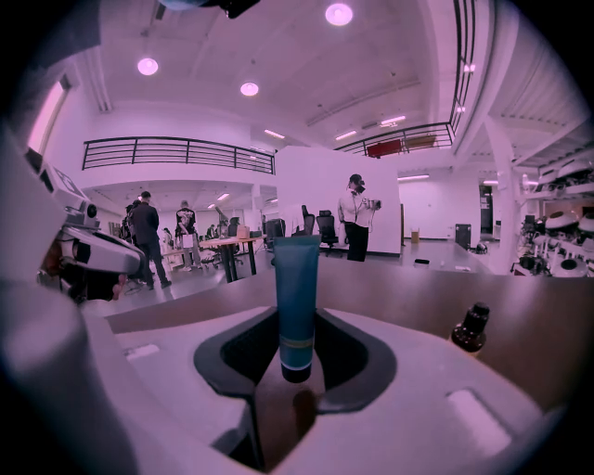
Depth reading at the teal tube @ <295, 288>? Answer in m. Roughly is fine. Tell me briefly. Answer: It's 0.1 m away.
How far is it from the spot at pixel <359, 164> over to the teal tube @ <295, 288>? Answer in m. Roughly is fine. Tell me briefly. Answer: My estimate is 3.7 m.
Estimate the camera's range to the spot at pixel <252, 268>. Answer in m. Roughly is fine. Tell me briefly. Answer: Depth: 2.1 m.
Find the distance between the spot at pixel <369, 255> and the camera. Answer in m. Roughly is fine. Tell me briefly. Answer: Roughly 3.1 m from the viewpoint.
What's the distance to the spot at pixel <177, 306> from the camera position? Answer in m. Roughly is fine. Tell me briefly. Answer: About 0.2 m from the camera.
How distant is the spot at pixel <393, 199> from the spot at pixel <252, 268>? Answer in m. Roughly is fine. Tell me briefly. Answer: It comes to 3.1 m.
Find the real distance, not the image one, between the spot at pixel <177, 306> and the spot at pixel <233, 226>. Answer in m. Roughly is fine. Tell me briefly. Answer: Around 2.9 m, point to point.
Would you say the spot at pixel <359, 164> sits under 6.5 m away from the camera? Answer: yes
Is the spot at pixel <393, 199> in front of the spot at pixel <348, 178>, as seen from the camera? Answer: yes
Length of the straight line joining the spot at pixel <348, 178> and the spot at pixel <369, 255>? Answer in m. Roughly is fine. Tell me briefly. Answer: approx 1.9 m
